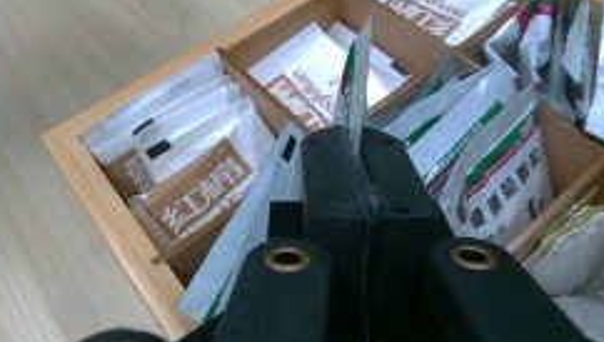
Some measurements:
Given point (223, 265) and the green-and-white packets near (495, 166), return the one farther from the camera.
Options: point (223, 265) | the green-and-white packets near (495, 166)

the green-and-white packets near (495, 166)

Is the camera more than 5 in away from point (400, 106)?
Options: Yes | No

Yes

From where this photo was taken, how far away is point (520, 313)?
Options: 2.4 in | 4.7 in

2.4 in

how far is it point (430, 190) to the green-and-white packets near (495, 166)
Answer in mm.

26 mm.

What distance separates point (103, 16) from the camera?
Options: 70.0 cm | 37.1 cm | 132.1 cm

37.1 cm

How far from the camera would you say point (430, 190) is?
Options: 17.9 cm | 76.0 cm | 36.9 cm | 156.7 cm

17.9 cm

